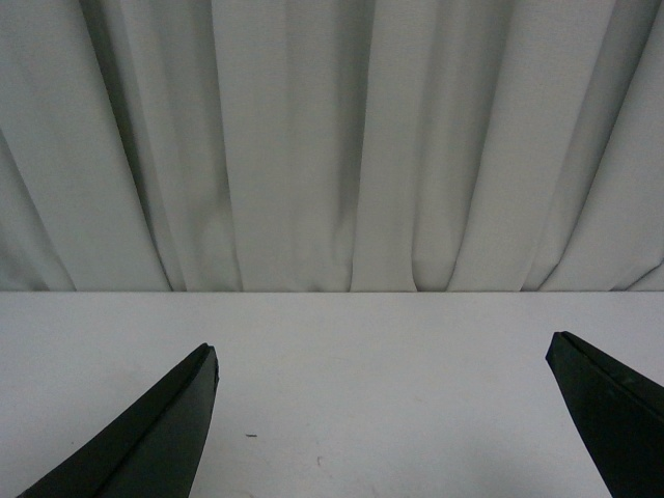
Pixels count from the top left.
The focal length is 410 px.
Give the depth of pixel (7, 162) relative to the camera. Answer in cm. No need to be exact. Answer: ~45 centimeters
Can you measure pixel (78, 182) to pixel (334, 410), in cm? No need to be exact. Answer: ~37 centimeters
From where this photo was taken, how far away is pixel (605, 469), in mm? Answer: ~83 millimeters
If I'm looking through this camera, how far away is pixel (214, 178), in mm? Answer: ~465 millimeters
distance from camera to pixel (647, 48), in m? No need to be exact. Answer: ~0.37 meters
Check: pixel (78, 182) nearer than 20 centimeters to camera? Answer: No
